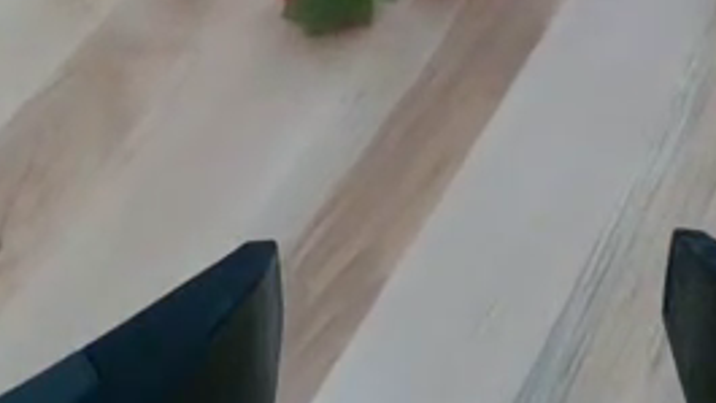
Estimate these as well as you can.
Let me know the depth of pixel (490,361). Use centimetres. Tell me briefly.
In camera coordinates, pixel (490,361) has a depth of 23 cm.

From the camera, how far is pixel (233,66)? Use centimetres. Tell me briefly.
In this image, the depth of pixel (233,66) is roughly 28 cm.

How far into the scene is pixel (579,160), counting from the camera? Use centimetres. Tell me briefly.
The camera is separated from pixel (579,160) by 25 cm.

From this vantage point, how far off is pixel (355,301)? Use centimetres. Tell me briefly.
Pixel (355,301) appears at a camera distance of 24 cm.

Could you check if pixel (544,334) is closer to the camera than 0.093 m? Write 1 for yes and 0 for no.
0

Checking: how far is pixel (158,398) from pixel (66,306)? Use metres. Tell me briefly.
Pixel (158,398) and pixel (66,306) are 0.19 m apart.

